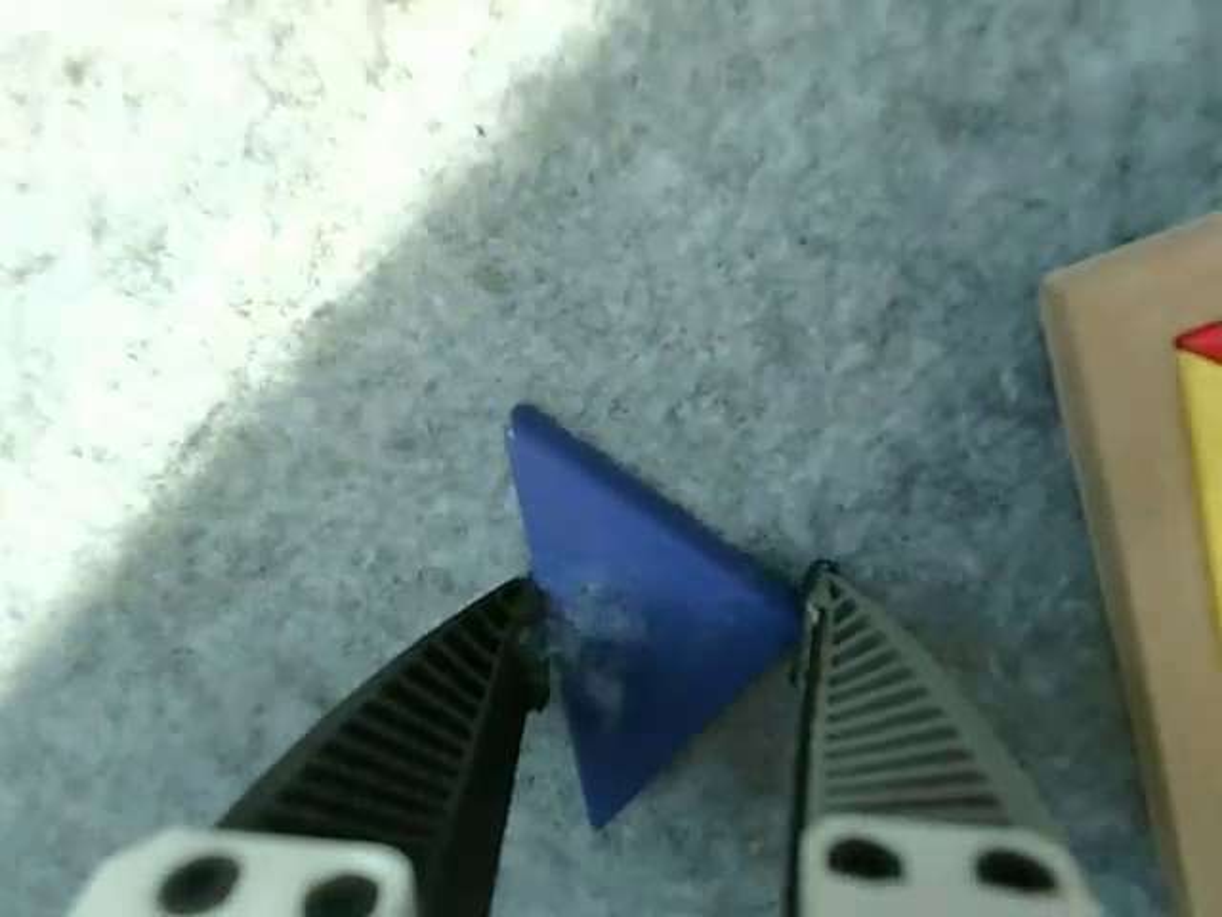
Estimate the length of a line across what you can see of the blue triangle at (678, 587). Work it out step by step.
Real size ≈ 3.1 cm
Edge pixels: (546, 619), (769, 566)
Apparent size = √((769 − 546)² + (619 − 566)²) = 229 px
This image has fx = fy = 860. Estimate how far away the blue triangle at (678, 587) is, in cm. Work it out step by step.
Distance from the camera = focal length × real size ÷ apparent size = 860 × 3.1 ÷ 229 = 11.6 cm
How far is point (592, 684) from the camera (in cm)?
12.1
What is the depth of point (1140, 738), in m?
0.126
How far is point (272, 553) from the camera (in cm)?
11.8
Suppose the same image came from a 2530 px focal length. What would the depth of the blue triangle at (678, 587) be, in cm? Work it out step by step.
Distance from the camera = focal length × real size ÷ apparent size = 2530 × 3.1 ÷ 229 = 34.2 cm
